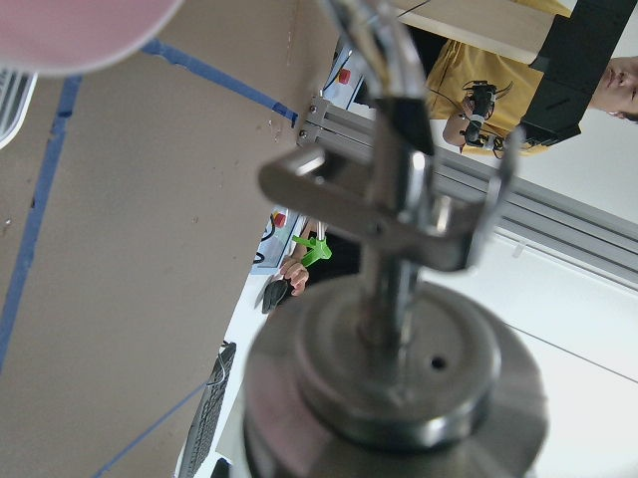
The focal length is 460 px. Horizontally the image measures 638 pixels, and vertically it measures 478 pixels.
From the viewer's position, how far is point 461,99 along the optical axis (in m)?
1.558

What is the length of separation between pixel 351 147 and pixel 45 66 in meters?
0.512

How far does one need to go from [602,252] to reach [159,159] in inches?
18.97

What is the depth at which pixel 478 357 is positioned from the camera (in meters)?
0.135

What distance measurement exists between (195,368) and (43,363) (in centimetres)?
32.5

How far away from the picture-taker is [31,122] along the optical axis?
21.7 cm

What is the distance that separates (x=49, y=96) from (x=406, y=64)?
0.631ft

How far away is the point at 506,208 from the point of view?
53.8 centimetres

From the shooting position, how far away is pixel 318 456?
0.120 meters

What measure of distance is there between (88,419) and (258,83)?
334 mm

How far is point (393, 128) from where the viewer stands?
0.353ft

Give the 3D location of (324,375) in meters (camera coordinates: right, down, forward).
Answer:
(0.001, 0.039, 0.131)

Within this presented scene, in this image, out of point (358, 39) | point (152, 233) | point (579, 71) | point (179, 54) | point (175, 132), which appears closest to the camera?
point (358, 39)

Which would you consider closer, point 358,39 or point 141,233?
point 358,39

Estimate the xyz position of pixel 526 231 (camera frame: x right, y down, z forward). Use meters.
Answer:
(0.241, -0.007, 0.538)

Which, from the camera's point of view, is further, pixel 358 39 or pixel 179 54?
pixel 179 54

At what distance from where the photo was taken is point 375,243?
121 millimetres

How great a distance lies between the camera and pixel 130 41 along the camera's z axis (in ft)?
0.273

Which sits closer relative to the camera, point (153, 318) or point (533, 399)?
point (533, 399)

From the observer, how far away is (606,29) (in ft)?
3.517

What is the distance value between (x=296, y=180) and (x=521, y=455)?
0.095m

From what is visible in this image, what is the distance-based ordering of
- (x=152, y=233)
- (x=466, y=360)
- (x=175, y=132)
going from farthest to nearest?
(x=152, y=233) > (x=175, y=132) > (x=466, y=360)

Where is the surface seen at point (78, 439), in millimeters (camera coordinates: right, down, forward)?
(-205, 172, 390)
